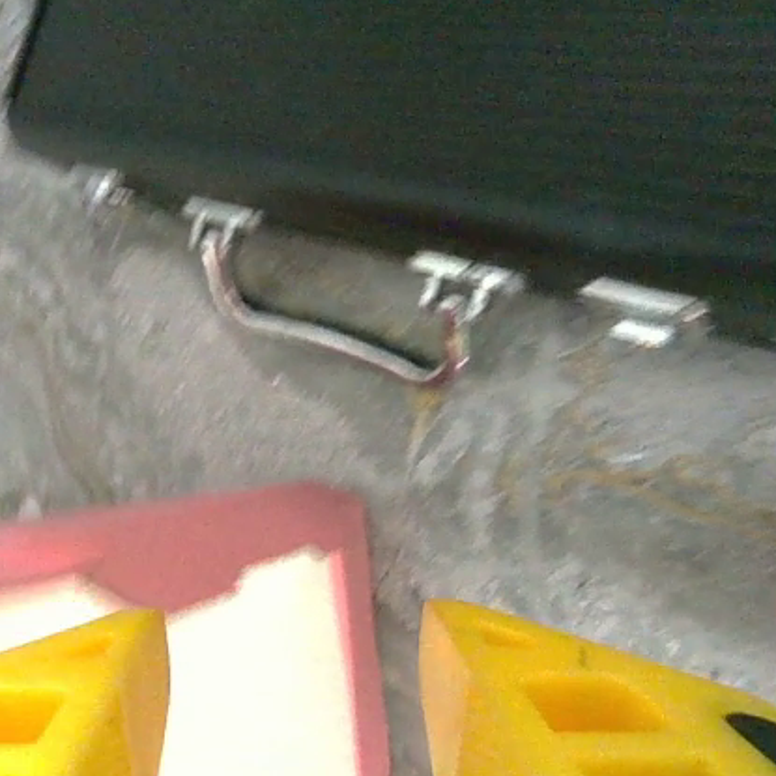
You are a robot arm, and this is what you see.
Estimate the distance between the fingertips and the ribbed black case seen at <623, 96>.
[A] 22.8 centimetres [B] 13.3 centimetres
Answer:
B
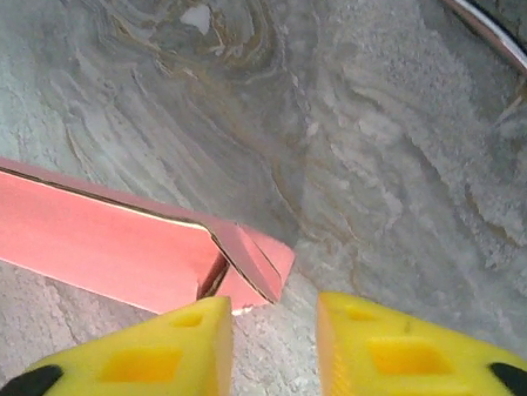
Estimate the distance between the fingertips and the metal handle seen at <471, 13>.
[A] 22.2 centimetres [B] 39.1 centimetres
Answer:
A
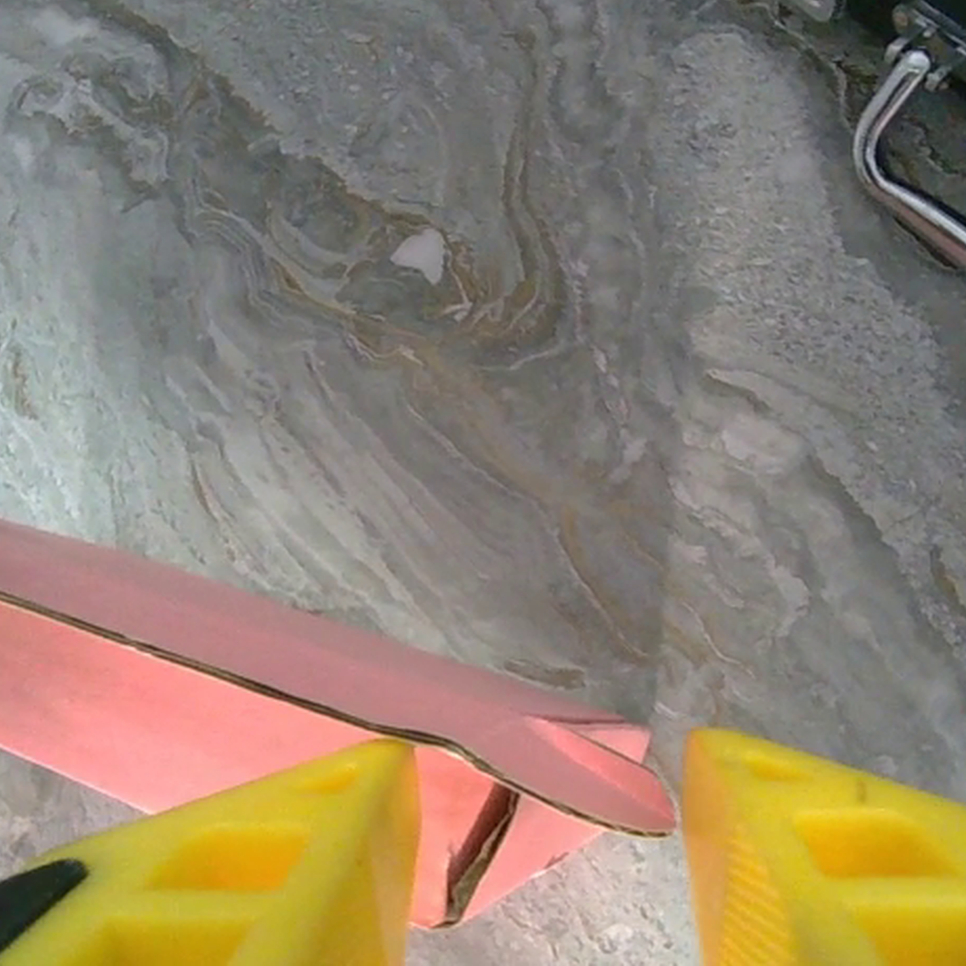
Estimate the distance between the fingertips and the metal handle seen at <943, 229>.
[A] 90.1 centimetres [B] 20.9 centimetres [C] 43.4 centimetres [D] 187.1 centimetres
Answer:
B
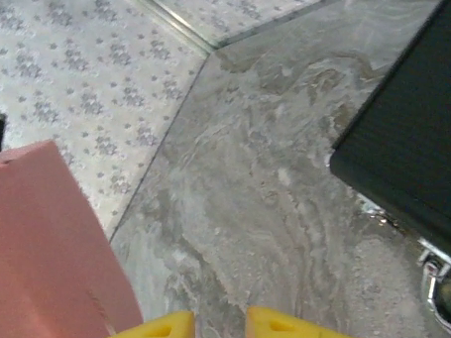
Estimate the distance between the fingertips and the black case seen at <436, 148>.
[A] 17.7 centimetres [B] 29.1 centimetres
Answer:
A
